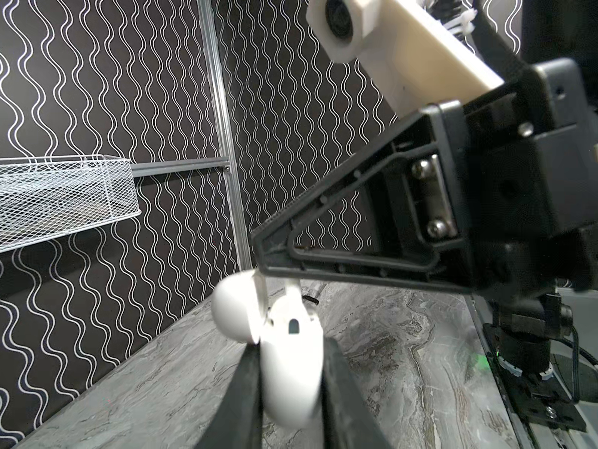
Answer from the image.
Operator: Please tell me the depth of the point at (19, 54) as seen from the camera.
Robot: The depth is 44.2 cm.
Operator: From this vantage point, how far off is the point at (82, 329)?
Robot: That's 54.3 cm.
Operator: Distance of the point at (254, 188) from the lens?
Robot: It's about 95.2 cm away.
Operator: How far is the point at (451, 39) from me, looking through this camera?
Robot: 9.8 cm or so.
